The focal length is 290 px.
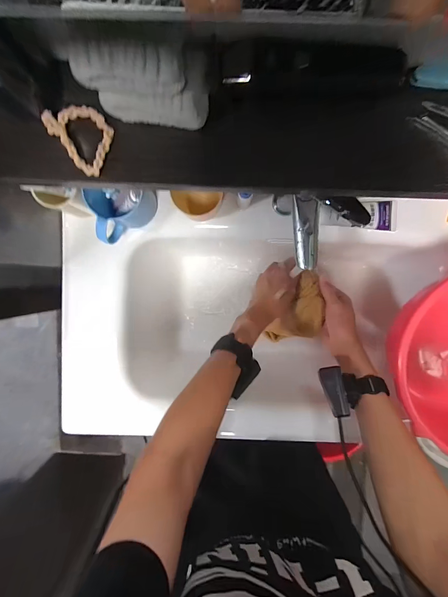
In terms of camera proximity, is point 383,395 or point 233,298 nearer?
point 383,395

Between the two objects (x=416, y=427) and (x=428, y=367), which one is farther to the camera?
(x=428, y=367)

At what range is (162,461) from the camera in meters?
0.28

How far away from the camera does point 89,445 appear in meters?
1.26

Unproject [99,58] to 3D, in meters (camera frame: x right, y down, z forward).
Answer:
(-0.085, -0.163, 0.195)

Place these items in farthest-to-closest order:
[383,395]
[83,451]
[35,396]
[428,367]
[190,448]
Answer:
[35,396] > [83,451] > [428,367] > [383,395] > [190,448]

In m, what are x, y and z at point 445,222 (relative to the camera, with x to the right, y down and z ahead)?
(0.398, -0.137, 0.517)

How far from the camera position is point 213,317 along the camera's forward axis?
0.66 meters

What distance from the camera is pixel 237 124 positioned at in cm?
28.4

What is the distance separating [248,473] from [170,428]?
0.24 m

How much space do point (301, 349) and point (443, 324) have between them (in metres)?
0.26

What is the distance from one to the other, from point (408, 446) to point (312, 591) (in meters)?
0.20

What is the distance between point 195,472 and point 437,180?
1.229 ft

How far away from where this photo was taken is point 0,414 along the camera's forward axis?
4.464 ft

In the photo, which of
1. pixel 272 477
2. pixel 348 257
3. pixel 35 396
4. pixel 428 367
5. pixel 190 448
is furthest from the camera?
pixel 35 396

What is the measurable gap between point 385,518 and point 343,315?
0.877ft

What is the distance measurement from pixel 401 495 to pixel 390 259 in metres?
0.43

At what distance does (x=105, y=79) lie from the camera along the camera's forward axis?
20.7 centimetres

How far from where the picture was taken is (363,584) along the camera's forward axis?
262 mm

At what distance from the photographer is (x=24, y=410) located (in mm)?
1394

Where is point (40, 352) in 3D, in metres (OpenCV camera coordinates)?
(-0.873, 0.255, 1.361)

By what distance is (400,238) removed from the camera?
575 millimetres

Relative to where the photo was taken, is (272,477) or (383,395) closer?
(383,395)
